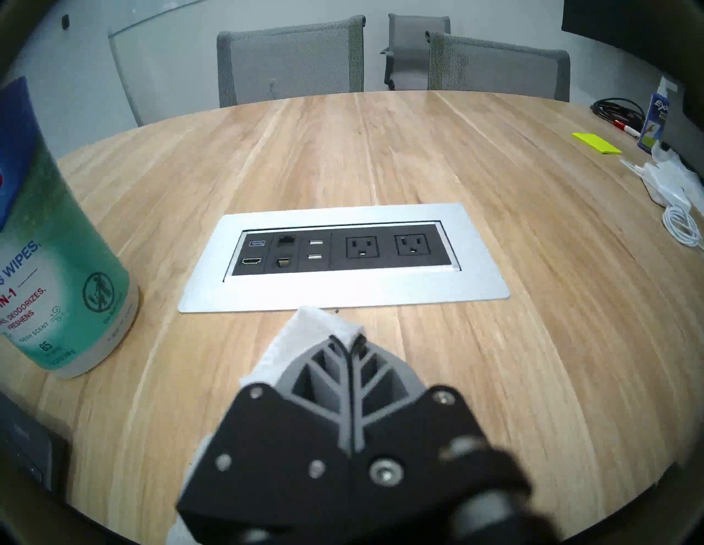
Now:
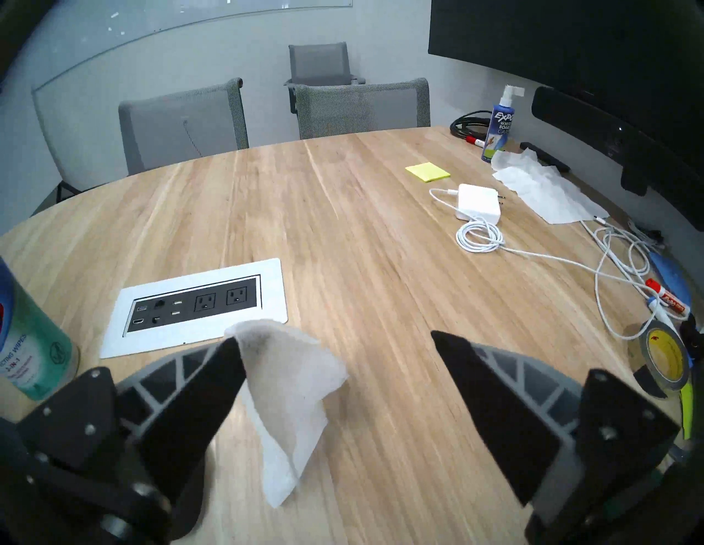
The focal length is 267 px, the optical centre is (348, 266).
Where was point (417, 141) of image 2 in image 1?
[566, 113]
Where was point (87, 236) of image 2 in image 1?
[171, 156]
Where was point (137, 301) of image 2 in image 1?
[248, 233]
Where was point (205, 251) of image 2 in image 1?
[346, 183]
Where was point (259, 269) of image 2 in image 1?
[436, 214]
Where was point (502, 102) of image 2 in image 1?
[659, 92]
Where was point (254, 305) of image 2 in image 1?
[447, 262]
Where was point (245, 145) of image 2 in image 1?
[361, 90]
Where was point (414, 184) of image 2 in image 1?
[591, 152]
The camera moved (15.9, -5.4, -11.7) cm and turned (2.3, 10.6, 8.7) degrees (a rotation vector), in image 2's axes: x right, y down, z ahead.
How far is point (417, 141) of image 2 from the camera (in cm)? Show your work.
Match in image 1: (566, 113)
Lens distortion: too large to triangulate
Depth by eye ~ 75.7 cm
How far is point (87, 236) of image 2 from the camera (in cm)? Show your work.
Match in image 1: (171, 156)
Lens distortion: too large to triangulate
Depth by eye ~ 46.6 cm
